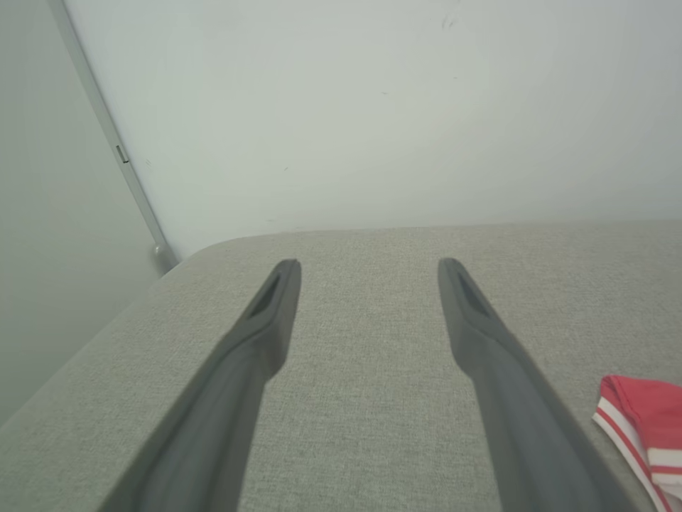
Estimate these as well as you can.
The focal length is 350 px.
Query: Depth of the surface at x=424, y=376 from the viewer?
A. 0.12 metres
B. 0.25 metres
Result: B. 0.25 metres
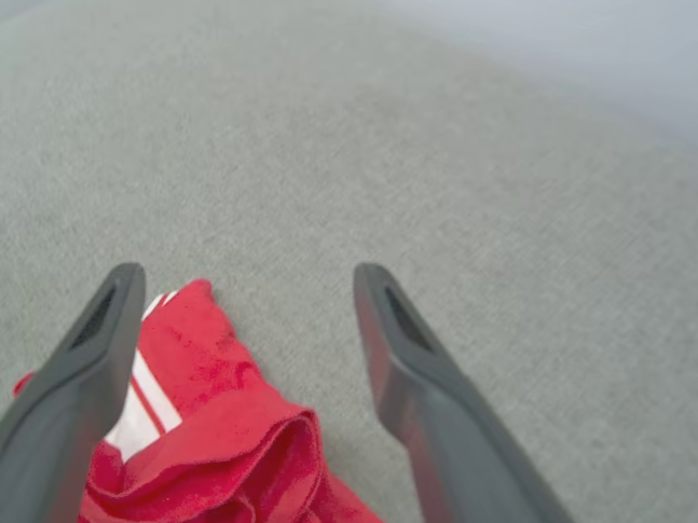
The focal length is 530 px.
Query: Depth of the rumpled garment at pixel x=213, y=503 from the viewer?
A. 0.32 metres
B. 0.57 metres
C. 0.18 metres
Result: C. 0.18 metres
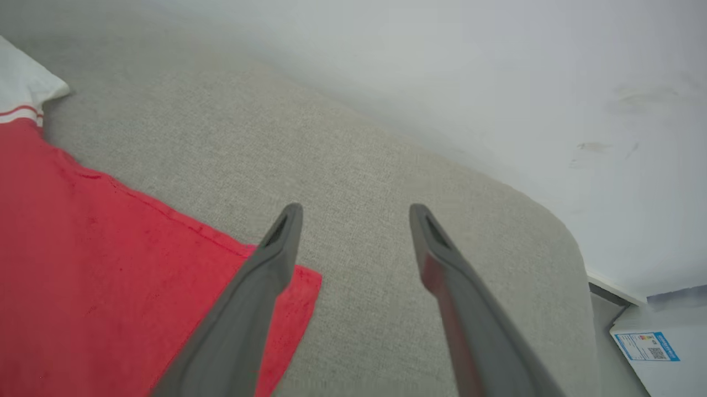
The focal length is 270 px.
Query: Depth of the labelled white box at pixel x=645, y=348 from the viewer?
A. 0.14 metres
B. 0.66 metres
C. 0.30 metres
D. 1.43 metres
Result: B. 0.66 metres
